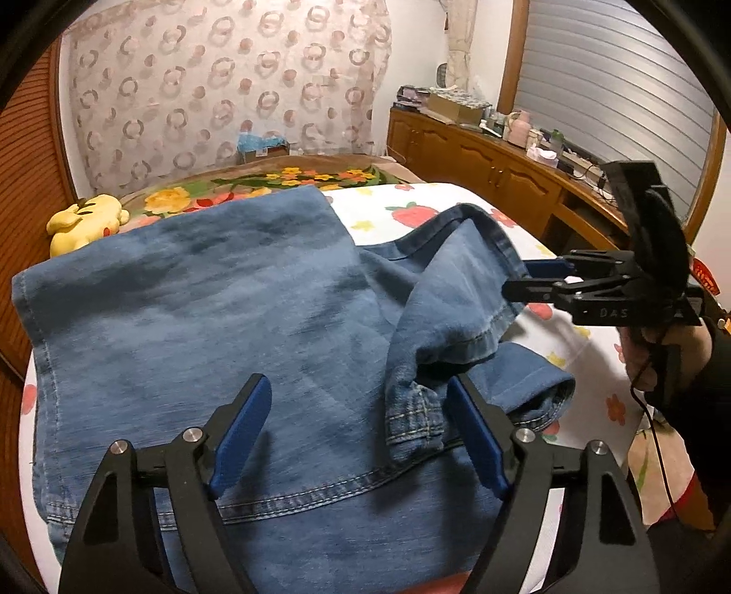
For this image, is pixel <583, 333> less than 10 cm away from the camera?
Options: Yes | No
No
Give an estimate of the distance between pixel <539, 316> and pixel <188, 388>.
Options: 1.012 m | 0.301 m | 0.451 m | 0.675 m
0.301 m
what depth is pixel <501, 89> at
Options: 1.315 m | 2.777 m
1.315 m
